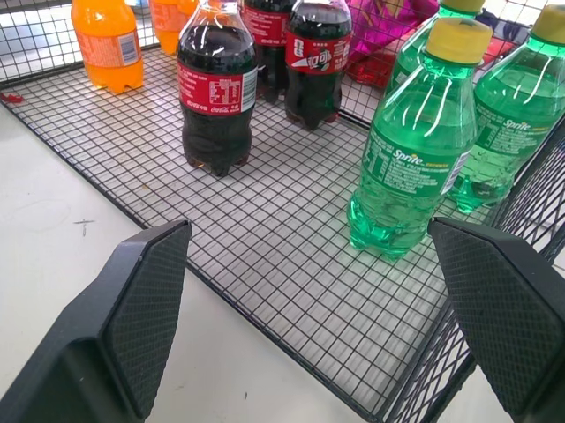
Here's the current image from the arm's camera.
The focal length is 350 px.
1. From this vantage point, how far off is the spot at column 23, row 158? Round it.
The spot at column 23, row 158 sits about 31 cm away.
2. Which is more close to camera, the spot at column 410, row 222 or the spot at column 348, row 404?
That's the spot at column 348, row 404.
3. What's the as-the-crow-flies distance from the spot at column 348, row 404 to the spot at column 218, row 107? Round it.
Looks like 22 cm.
4. Depth estimate for the spot at column 497, row 122, please. Round it.
The depth is 25 cm.
5. Camera-to-spot at column 218, row 107 range? Round it.
I'd estimate 27 cm.
6. Does the spot at column 144, row 300 or the spot at column 326, row 336 sit farther from the camera?
The spot at column 326, row 336 sits farther back.
7. In the actual world, the spot at column 23, row 158 is how far from the spot at column 497, row 122? Round it.
roughly 39 cm
8. What's the straight distance from the spot at column 326, row 336 over to the spot at column 410, row 222? Round it.
I'd say 9 cm.
